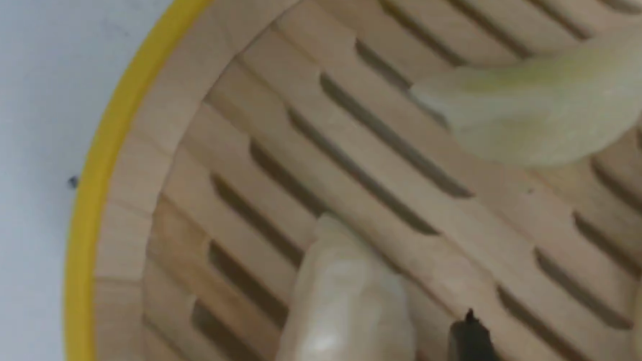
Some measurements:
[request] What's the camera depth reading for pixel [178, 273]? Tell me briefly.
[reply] About 17.0 centimetres from the camera.
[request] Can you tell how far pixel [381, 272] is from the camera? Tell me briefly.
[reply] Looks like 16.3 centimetres.
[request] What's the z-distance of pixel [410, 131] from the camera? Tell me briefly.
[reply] About 17.2 centimetres.
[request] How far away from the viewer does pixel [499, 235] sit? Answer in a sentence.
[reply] It's roughly 16.5 centimetres from the lens.
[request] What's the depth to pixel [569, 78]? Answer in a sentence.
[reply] Its depth is about 16.7 centimetres.
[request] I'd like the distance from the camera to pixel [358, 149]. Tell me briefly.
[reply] Depth: 17.3 centimetres.
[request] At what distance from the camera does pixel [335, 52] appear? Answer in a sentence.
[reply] I'd say 17.8 centimetres.
